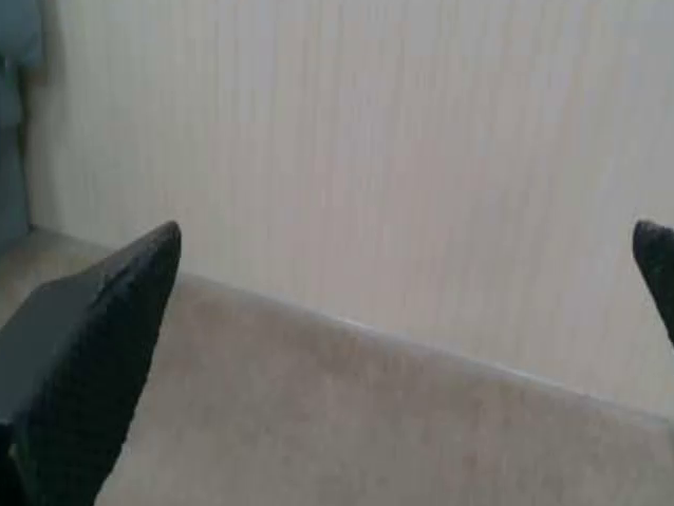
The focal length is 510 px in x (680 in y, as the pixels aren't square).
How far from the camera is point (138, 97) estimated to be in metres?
0.86

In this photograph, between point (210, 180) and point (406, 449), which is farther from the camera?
point (210, 180)

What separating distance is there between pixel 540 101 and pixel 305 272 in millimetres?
427

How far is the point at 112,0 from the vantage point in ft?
2.65

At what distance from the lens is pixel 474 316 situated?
2.706 ft

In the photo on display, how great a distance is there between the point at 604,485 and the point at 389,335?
362 mm

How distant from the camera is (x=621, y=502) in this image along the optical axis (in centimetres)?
68.0

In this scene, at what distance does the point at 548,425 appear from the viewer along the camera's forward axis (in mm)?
775

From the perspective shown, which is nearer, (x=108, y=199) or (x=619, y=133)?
(x=619, y=133)

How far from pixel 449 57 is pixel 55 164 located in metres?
0.72

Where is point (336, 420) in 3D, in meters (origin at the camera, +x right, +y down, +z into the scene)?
(0.000, 0.180, 0.740)

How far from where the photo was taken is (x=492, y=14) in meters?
0.65

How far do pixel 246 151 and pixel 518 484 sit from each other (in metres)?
0.55

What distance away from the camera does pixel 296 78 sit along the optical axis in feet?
2.52

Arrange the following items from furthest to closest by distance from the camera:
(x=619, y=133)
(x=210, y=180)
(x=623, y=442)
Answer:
1. (x=210, y=180)
2. (x=623, y=442)
3. (x=619, y=133)

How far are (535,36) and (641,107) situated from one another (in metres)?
0.15

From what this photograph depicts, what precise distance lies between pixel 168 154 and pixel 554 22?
61.8cm

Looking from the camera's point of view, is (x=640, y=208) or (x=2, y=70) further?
(x=2, y=70)

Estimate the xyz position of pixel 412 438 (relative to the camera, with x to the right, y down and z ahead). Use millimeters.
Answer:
(108, 198, 731)

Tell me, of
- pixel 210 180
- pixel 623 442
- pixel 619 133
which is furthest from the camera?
pixel 210 180

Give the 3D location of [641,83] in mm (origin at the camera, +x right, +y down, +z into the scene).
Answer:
(388, -161, 630)

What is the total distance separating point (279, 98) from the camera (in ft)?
2.58

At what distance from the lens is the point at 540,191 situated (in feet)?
2.37
